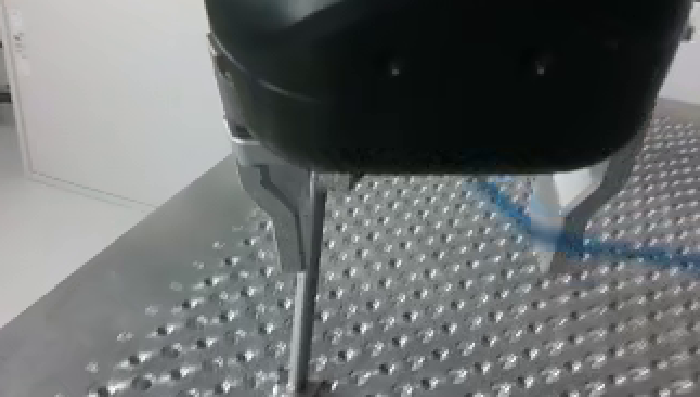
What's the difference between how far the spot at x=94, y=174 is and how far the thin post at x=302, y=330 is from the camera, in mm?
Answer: 1365
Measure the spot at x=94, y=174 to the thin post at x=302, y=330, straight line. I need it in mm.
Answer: 1495
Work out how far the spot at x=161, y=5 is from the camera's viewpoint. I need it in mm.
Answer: 1344
